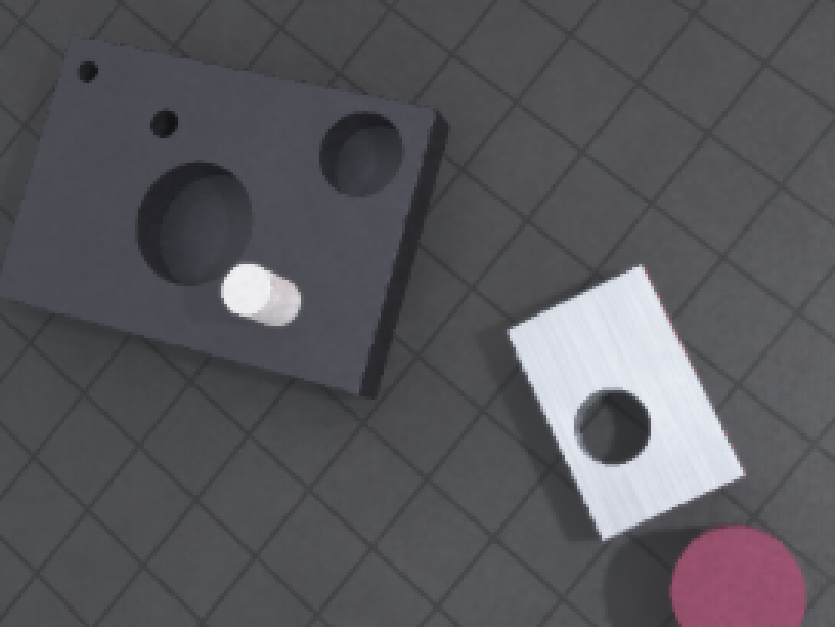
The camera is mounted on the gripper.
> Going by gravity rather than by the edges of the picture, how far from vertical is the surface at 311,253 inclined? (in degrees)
~90°
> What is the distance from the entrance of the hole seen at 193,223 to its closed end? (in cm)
~1.6 centimetres
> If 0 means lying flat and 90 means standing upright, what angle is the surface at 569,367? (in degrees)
~0°
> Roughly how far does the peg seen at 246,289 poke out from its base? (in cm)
~2.3 centimetres
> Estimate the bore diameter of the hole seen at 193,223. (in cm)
~3.9 centimetres
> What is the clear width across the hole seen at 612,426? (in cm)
~2.2 centimetres
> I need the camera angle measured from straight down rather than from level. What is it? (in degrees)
~17°
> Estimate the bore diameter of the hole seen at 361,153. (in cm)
~2.7 centimetres
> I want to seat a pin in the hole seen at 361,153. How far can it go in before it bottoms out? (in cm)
~1.5 centimetres
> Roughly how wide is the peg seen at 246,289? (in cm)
~1.5 centimetres
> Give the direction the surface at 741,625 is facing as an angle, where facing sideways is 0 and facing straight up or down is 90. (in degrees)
~90°
